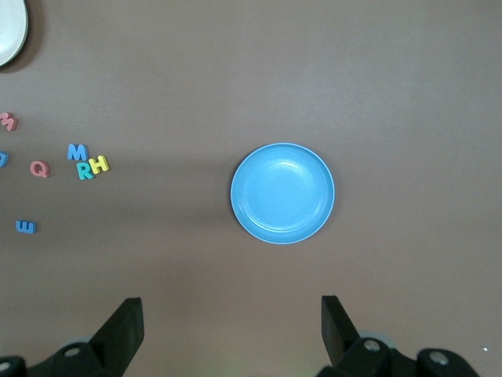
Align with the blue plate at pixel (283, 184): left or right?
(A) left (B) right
B
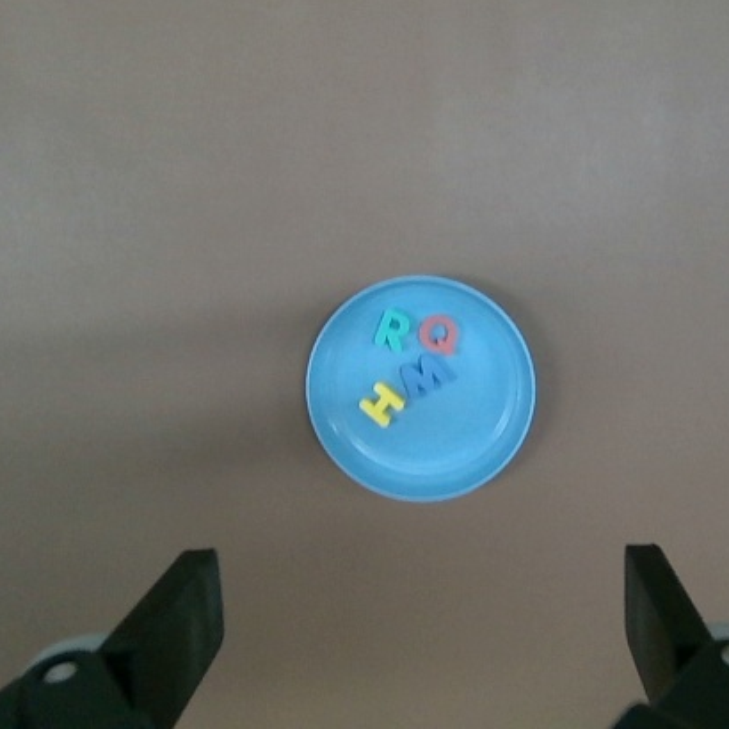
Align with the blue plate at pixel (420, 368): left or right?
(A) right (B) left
B
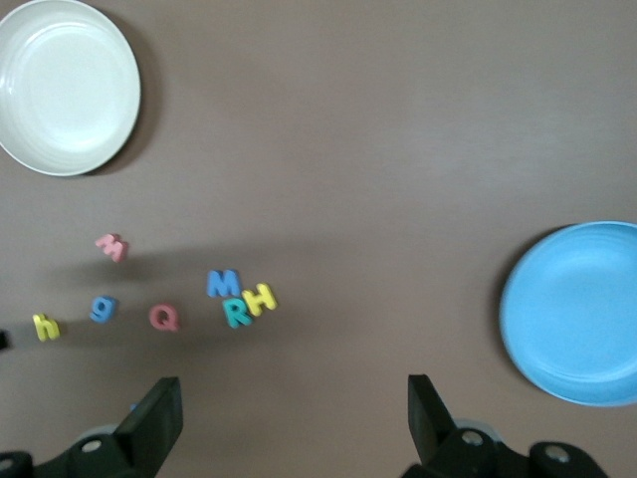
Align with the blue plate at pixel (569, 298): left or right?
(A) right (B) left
A
